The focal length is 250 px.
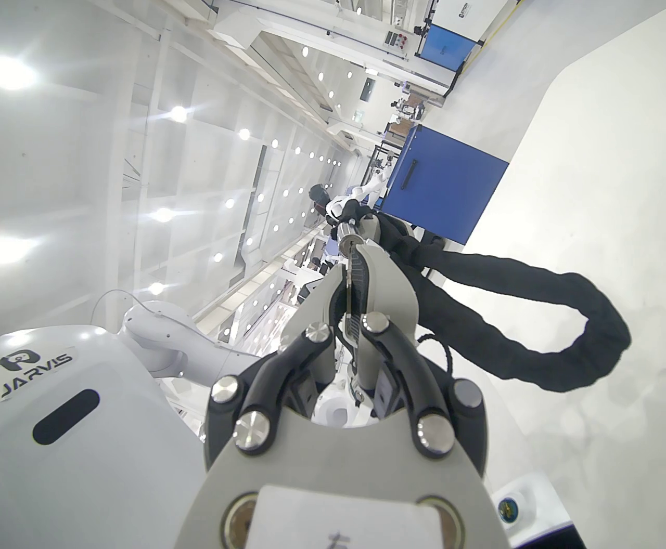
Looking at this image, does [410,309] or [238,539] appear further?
[410,309]

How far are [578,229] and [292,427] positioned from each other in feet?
1.454

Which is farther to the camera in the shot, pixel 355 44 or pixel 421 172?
pixel 355 44

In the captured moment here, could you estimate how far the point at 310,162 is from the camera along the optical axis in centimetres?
601.4

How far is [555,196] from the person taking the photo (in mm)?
392

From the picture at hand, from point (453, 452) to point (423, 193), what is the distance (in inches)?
43.81

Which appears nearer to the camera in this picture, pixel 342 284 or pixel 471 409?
pixel 471 409

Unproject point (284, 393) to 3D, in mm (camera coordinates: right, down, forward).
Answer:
(-14, 37, 73)

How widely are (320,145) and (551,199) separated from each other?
248.10 inches

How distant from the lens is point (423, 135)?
995 mm

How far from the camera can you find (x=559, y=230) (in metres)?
0.357

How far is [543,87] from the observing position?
171.7cm

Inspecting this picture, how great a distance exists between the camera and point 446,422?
0.196 ft

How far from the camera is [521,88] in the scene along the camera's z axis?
2.049m

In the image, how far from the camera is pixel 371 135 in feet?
18.985

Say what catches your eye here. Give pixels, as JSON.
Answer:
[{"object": "keyhole", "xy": [349, 241]}]

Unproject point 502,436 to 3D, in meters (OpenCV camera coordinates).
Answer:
(0.204, 0.204, 0.288)

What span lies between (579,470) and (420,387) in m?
0.276
